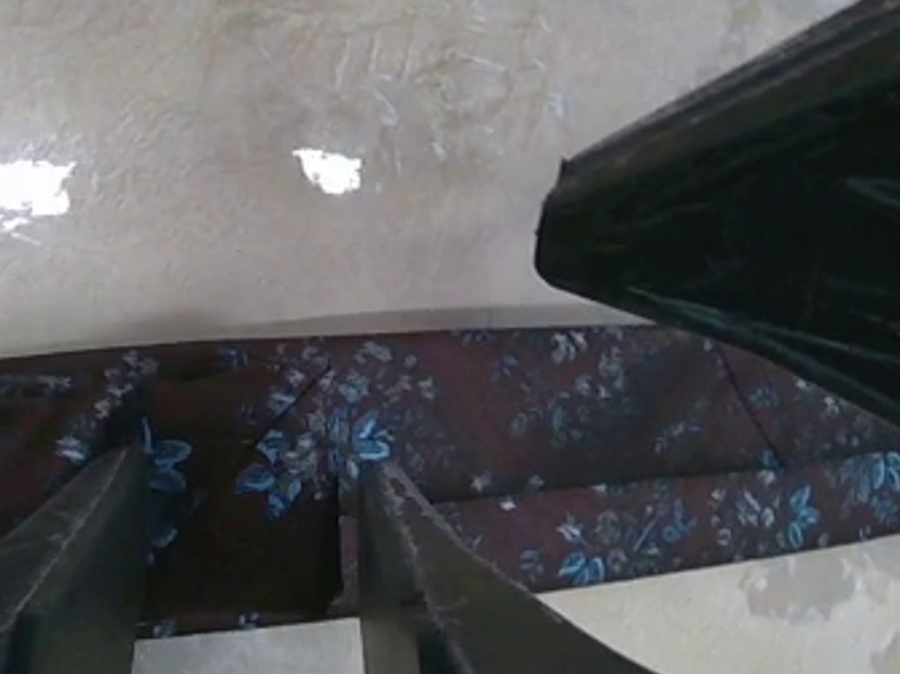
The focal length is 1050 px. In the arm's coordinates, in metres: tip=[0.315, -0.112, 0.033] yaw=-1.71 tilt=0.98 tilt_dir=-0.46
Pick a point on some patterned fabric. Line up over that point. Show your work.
Patterned fabric: pixel (592, 455)
Going straight down, the gripper lands at: (210, 472)
Gap right in the picture ≈ 0.080 m
Gap up in the picture ≈ 0.000 m
Picture right, in the arm's axes = (cos(yaw), sin(yaw)) = (cos(-1.71), sin(-1.71)) = (-0.139, -0.990)
Picture up, in the arm's axes = (-sin(yaw), cos(yaw)) = (0.990, -0.139)
Move = gap right × picture right + gap up × picture up = 0.080 × (-0.139, -0.990) + 0.000 × (0.990, -0.139) = (-0.011, -0.079) m
New position = tip + move = (0.315, -0.112) + (-0.011, -0.079) = (0.304, -0.191) m
Length of the move = √((-0.011)² + (-0.079)²) = 0.080 m
Lined up to begin with (within 0.02 m)? 0.080 ≥ 0.02, so no
